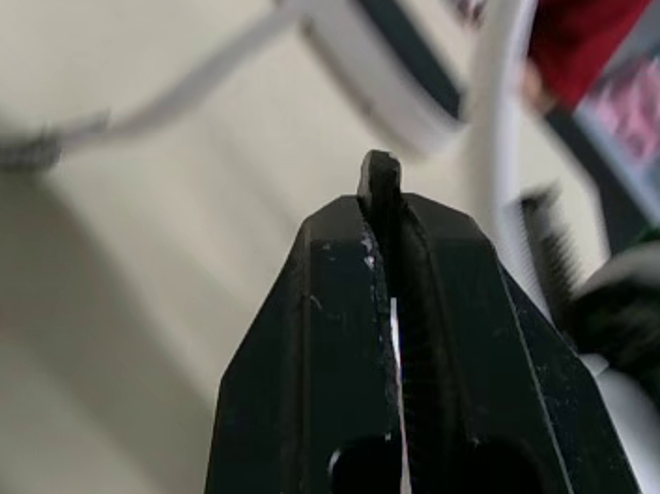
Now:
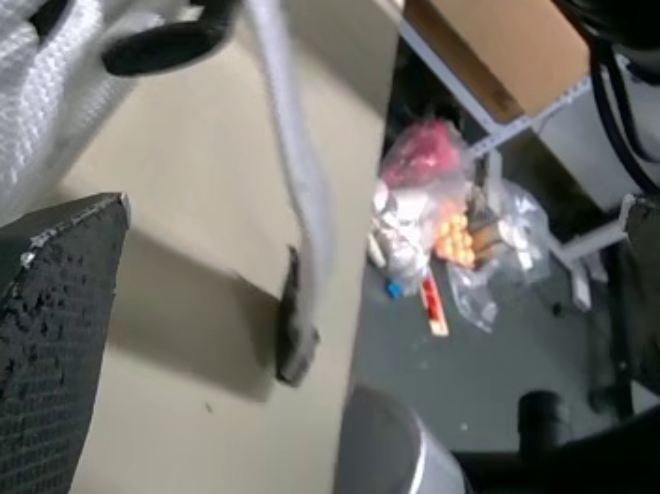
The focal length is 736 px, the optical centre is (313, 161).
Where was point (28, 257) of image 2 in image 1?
on the gripper
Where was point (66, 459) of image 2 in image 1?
on the gripper
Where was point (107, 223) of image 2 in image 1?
on the gripper
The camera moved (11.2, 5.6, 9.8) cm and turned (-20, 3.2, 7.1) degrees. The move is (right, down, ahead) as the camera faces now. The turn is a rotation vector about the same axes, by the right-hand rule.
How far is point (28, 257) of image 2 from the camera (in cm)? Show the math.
In image 1: it moves with the camera, so can't triangulate
Depth by eye ~ 6.9 cm
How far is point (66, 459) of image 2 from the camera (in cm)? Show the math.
In image 1: it moves with the camera, so can't triangulate
Depth by eye ~ 7.8 cm
